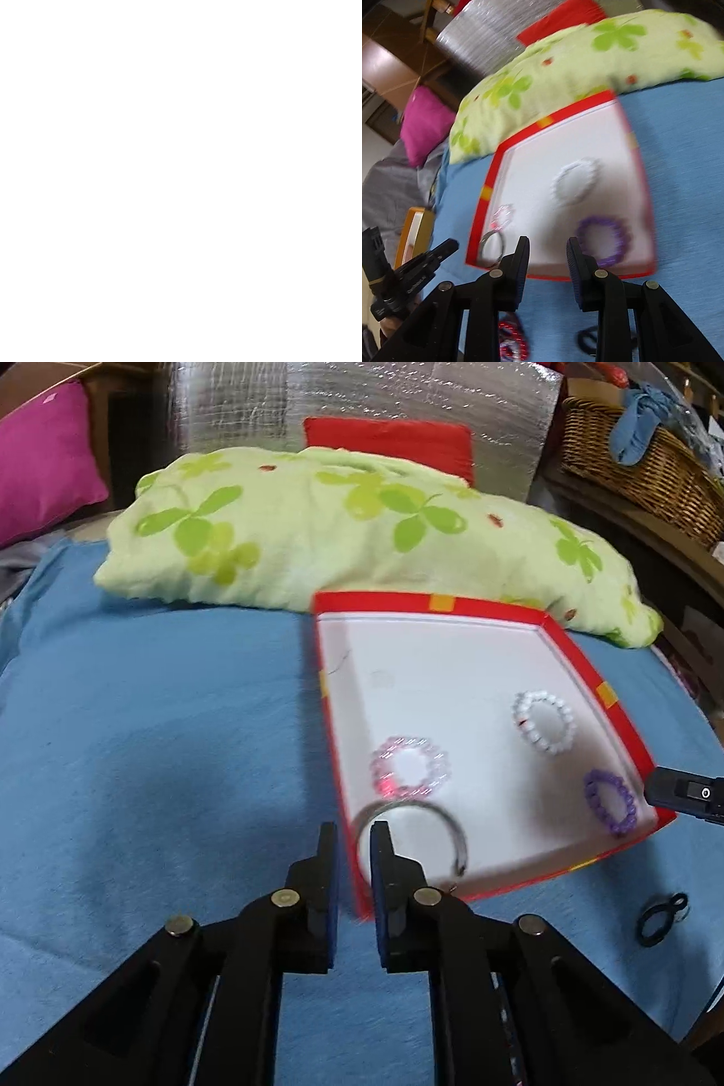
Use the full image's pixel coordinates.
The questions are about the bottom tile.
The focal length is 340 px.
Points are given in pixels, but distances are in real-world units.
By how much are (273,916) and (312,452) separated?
823 millimetres

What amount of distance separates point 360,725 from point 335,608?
0.14m

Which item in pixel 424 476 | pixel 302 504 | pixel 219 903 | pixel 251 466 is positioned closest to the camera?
pixel 219 903

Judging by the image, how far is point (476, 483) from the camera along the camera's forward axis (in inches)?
28.14

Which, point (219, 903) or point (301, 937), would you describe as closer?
point (301, 937)

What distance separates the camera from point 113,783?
17.7 cm

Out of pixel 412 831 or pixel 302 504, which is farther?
pixel 302 504

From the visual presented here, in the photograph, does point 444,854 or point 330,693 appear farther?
point 330,693

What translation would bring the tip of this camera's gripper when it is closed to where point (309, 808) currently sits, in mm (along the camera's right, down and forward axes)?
(-25, 6, 61)

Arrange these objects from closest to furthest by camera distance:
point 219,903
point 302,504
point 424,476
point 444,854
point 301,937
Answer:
point 301,937 < point 219,903 < point 444,854 < point 302,504 < point 424,476

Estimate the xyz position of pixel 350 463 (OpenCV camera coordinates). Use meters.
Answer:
(-0.015, -0.498, 0.511)

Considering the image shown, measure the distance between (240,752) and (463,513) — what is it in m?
0.31

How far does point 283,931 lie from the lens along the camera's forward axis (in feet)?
0.23

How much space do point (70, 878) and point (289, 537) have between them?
310mm

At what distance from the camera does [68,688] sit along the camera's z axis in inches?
8.83

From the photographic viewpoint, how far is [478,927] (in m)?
0.06

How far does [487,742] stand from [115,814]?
0.833ft

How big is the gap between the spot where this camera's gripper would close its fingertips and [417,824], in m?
0.07

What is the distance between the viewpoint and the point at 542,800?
8.18 inches

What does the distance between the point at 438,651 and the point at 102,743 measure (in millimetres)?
284

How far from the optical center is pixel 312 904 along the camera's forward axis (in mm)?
75

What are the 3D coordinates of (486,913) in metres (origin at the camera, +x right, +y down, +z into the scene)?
(0.070, 0.103, 0.158)

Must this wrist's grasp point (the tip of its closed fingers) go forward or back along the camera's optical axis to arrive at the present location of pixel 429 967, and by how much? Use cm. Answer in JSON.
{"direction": "back", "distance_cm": 6.5}

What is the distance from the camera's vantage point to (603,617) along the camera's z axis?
0.36 meters

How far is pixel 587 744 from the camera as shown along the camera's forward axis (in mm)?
249

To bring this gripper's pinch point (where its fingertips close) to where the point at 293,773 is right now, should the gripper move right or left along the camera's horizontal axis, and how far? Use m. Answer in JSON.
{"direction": "left", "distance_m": 0.037}

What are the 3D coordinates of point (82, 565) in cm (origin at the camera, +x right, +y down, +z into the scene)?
(-36.8, -22.0, 30.3)
